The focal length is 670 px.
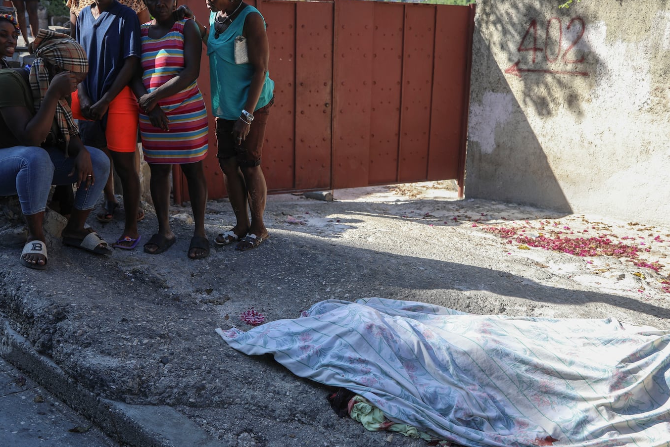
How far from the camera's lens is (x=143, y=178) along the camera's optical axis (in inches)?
228

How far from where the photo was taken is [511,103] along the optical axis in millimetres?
7118

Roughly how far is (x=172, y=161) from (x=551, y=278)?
281cm

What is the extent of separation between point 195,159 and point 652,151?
4.33m

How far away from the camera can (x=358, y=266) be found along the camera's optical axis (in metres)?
4.55

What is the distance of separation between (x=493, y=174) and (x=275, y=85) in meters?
2.62

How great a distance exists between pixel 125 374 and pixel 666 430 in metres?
2.33

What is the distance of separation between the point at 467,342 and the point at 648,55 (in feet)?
14.2

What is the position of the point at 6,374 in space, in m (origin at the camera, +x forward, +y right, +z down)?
(3.37, -1.63, 0.75)

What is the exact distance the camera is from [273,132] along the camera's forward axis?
688 cm

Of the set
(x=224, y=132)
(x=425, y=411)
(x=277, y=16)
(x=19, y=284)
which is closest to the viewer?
(x=425, y=411)

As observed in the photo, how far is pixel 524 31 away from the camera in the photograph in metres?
6.85

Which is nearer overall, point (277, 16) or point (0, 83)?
point (0, 83)

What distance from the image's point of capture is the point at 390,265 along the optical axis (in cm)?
470

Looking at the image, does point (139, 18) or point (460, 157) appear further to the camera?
point (460, 157)

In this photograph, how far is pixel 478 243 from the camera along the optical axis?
19.1 feet

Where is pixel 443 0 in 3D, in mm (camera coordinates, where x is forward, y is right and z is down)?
(29838, 4908, -10061)

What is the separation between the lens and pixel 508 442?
9.07ft

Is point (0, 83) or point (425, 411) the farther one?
point (0, 83)

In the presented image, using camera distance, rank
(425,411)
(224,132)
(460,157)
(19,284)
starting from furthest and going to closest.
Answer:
(460,157) > (224,132) > (19,284) > (425,411)

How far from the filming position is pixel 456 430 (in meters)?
2.80

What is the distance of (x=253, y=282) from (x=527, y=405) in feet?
6.36

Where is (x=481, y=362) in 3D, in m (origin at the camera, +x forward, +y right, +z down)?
(3.03, 0.67, 0.63)
